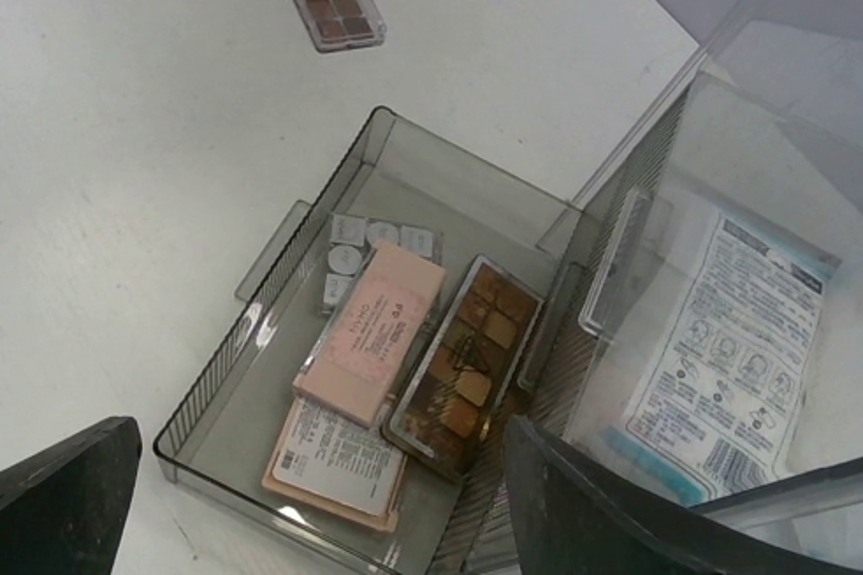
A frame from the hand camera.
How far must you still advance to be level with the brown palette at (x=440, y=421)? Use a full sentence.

The along-axis distance from the fingertips to the brown palette at (x=440, y=421) works out to 0.121 m.

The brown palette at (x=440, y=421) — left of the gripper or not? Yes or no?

no

